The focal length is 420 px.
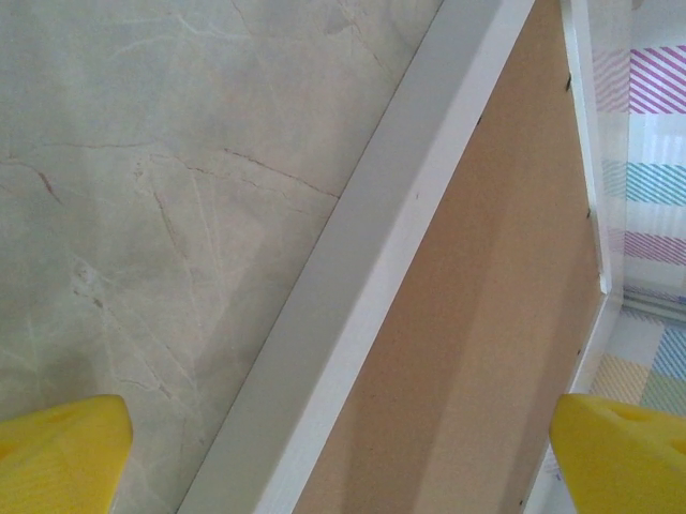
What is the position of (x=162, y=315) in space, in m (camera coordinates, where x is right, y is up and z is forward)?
(-0.044, -0.014, 0.105)

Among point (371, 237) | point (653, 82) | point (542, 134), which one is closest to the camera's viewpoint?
point (371, 237)

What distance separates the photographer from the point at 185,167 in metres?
0.100

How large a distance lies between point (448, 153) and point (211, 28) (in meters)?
0.083

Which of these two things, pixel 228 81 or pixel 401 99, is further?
pixel 401 99

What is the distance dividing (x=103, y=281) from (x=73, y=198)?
0.76 inches

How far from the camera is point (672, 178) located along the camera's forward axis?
51.8cm

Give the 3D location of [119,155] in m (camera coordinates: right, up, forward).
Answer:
(-0.046, 0.022, 0.089)

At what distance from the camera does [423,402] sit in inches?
7.59

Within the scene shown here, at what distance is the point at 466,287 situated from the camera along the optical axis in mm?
198

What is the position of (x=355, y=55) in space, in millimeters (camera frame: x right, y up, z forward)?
(6, 64, 131)

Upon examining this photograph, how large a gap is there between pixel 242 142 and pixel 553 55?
0.181 metres

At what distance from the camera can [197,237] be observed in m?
0.107

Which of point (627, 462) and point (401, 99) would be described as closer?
point (627, 462)

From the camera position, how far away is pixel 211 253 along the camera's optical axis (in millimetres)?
111

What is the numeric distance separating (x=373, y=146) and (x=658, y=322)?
3.029ft

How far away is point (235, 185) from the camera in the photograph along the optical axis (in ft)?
0.367

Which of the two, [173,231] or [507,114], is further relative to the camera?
[507,114]

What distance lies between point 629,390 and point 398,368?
849 millimetres

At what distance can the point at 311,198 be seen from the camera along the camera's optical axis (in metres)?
0.133

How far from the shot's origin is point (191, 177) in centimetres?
10.2

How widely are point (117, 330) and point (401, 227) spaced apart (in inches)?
3.31

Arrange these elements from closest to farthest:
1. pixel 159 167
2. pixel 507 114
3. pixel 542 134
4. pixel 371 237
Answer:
pixel 159 167, pixel 371 237, pixel 507 114, pixel 542 134
